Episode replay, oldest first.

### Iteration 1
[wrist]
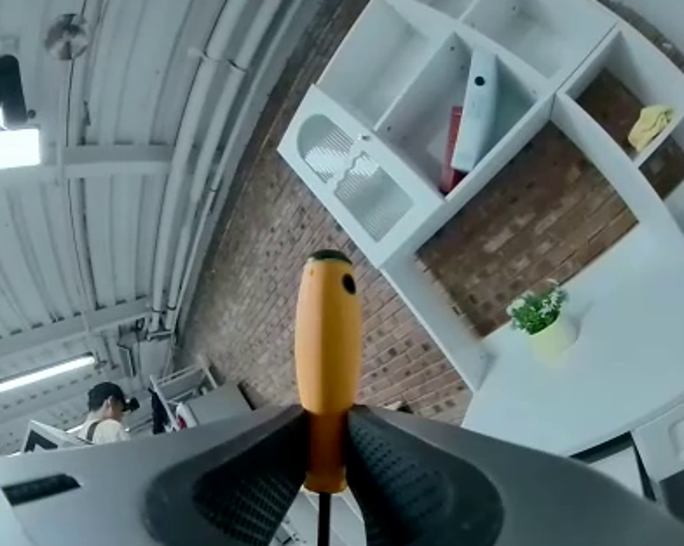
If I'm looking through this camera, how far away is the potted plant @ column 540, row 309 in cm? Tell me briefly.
About 61.9 cm from the camera.

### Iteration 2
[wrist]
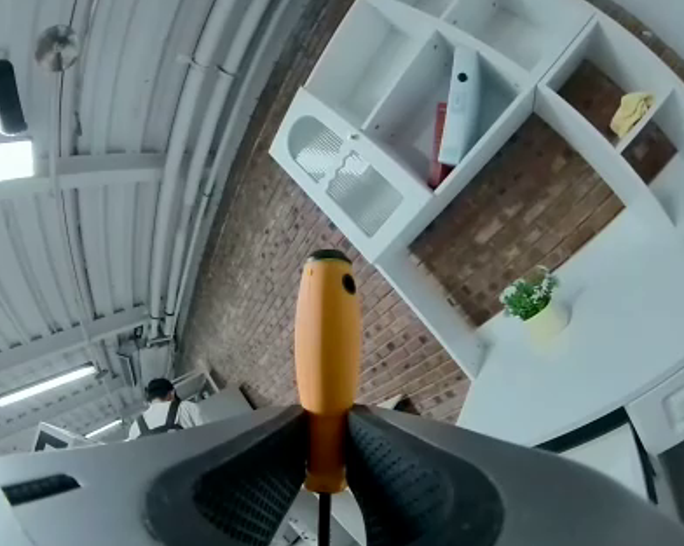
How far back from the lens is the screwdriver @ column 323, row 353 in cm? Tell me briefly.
Looks like 10.3 cm.
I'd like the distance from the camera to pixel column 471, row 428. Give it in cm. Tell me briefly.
About 53.9 cm.
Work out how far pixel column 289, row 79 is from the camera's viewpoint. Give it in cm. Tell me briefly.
About 126.9 cm.
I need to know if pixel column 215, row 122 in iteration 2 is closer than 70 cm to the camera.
no
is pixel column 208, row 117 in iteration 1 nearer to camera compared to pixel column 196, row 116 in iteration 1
no
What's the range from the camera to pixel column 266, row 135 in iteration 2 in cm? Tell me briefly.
146.0 cm, roughly.
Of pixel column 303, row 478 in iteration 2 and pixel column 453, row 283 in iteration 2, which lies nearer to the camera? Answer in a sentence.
Pixel column 303, row 478 in iteration 2 sits closer.
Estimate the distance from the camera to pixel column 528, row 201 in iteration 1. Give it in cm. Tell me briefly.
Maybe 80.6 cm.
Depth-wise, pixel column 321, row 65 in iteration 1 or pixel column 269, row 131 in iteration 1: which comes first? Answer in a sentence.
The nearer one is pixel column 321, row 65 in iteration 1.
